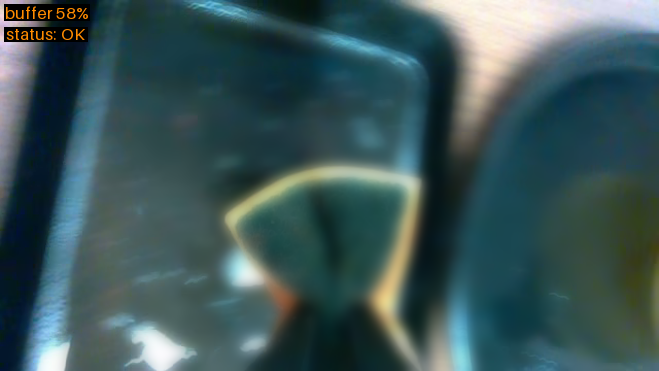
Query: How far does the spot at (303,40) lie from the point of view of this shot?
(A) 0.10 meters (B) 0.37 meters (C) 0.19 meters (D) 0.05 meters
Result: C
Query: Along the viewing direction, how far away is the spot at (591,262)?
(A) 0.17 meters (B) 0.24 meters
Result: B
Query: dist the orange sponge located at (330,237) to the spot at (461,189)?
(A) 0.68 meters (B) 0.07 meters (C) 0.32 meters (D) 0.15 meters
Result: D
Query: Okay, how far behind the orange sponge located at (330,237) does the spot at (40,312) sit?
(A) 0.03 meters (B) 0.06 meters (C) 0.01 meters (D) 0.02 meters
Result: B
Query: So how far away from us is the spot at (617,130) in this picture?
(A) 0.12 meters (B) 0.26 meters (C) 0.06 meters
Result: B
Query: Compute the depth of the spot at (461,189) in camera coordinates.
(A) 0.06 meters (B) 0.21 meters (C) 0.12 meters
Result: B
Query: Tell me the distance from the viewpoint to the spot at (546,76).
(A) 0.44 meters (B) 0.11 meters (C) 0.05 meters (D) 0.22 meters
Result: D
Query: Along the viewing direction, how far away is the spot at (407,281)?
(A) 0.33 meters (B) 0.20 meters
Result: B
